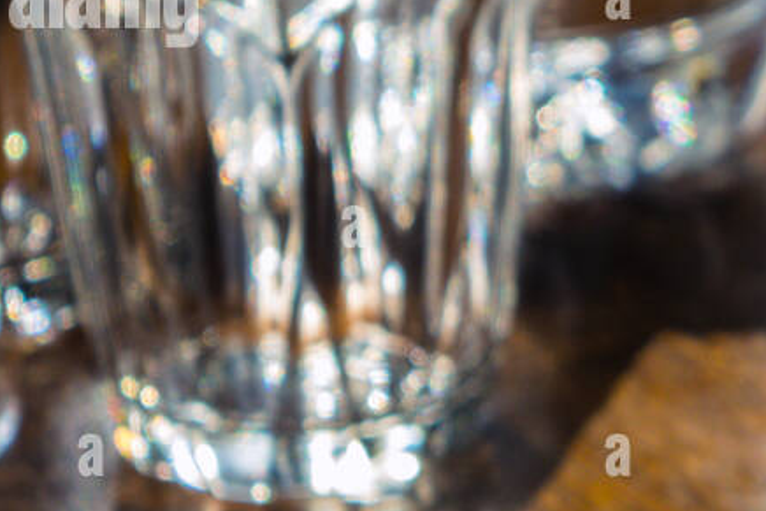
What is the depth value of the clear drinking glass near (281, 67)? In centimetres, please. Leave out the unit. Answer: 48.4
What is the depth value of the glass base near (292, 422)? In centimetres, please. Leave out the unit. Answer: 48.4
What is the depth value of the spot at pixel (485, 294)? In centimetres, please. Leave out the unit. Answer: 49.9
What is the depth value of the spot at pixel (721, 65)? In centimetres, please. Leave out the unit. Answer: 58.0
What is the depth value of the spot at pixel (6, 417)? In centimetres, please. Leave out the unit. Answer: 50.5
What is the depth value of the spot at pixel (18, 199)? In centimetres, please. Leave out the unit. Answer: 53.8
